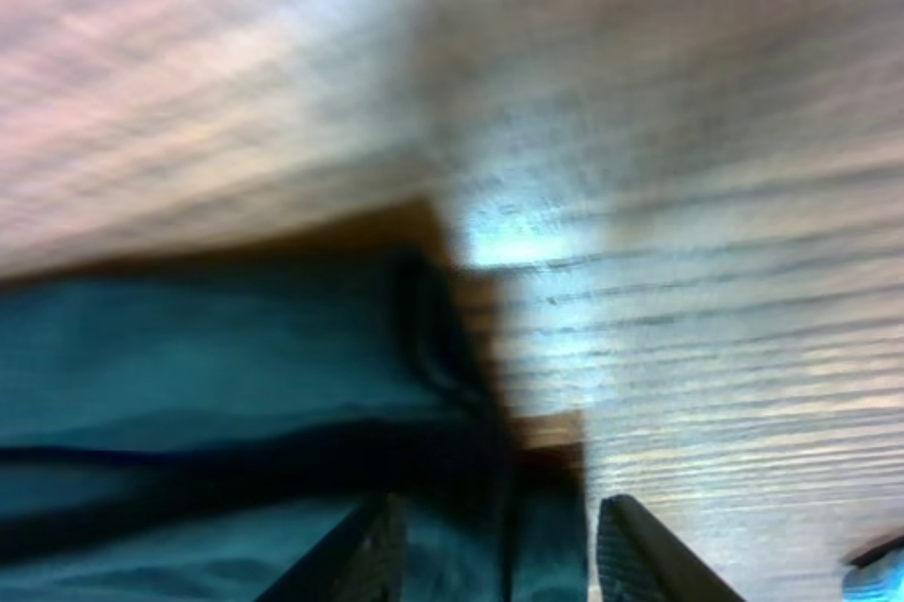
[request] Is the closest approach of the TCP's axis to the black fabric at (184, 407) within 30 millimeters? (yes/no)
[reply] No
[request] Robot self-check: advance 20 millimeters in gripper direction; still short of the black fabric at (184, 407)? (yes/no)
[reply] Yes
